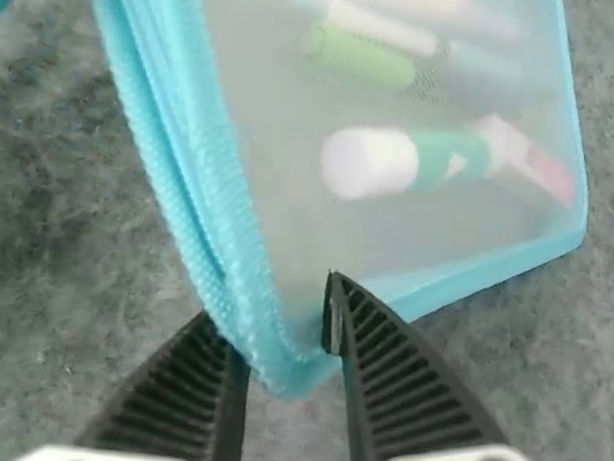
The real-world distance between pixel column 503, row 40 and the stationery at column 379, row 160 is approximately 3.6 in.
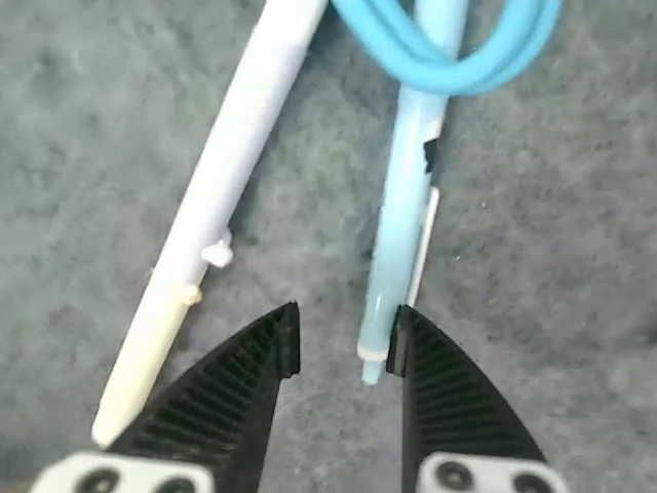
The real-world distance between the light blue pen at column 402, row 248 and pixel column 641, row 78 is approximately 2.7 in.
